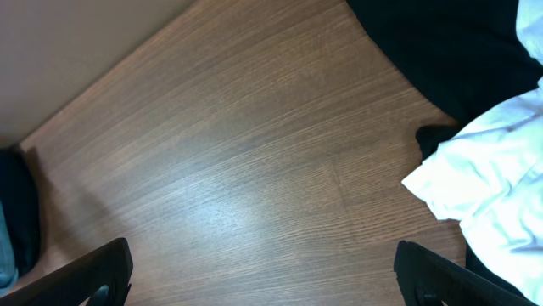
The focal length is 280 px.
Tell me the gap between the fingertips and the white garment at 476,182. Answer: 228 millimetres
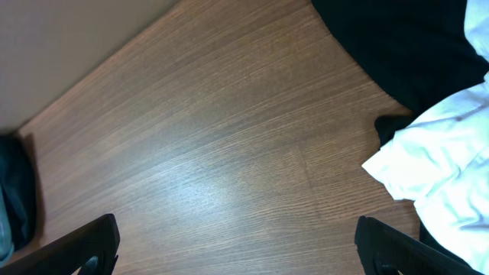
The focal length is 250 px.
Tell me the gap between the fingertips and the white garment at 430,164. Answer: 229 millimetres
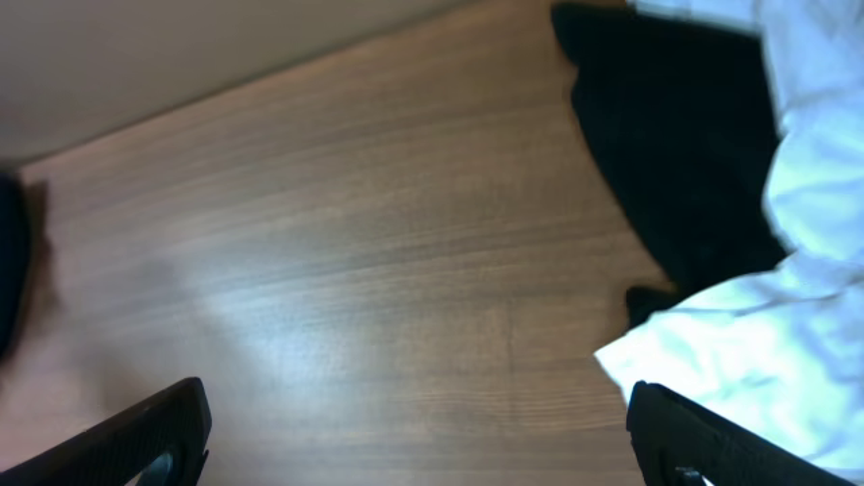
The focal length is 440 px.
Tell me the gap between the fingertips and the black garment at 670,89. Answer: 331 millimetres
